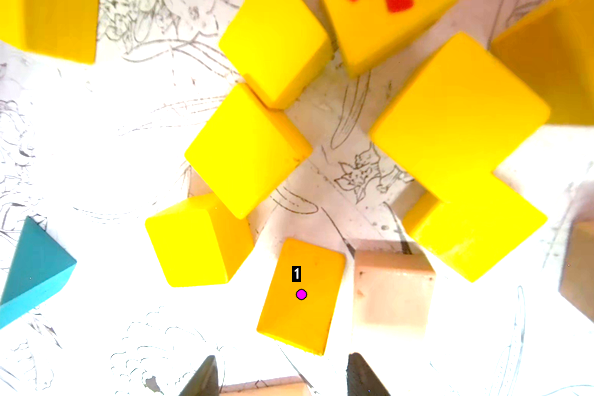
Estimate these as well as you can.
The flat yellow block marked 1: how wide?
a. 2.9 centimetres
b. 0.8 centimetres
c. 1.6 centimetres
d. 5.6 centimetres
a.
